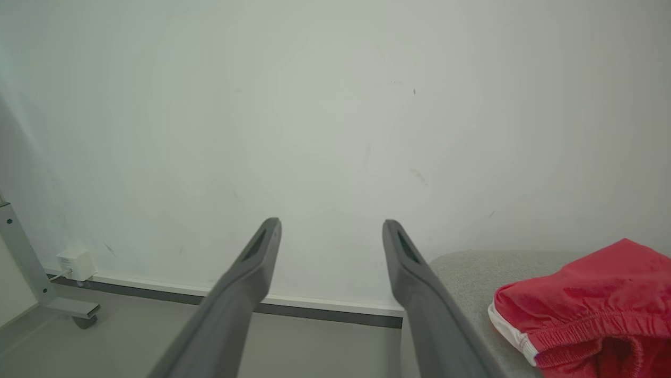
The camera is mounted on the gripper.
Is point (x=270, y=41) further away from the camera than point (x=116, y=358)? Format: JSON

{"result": false}

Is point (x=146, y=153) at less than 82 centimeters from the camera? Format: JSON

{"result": true}

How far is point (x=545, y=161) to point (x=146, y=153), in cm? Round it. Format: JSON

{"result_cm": 90}

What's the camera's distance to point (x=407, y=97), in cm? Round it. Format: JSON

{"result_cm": 51}

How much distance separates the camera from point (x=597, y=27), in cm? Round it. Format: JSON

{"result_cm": 42}

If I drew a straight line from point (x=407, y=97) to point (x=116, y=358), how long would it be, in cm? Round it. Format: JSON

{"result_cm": 94}

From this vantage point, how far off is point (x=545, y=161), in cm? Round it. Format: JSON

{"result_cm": 50}

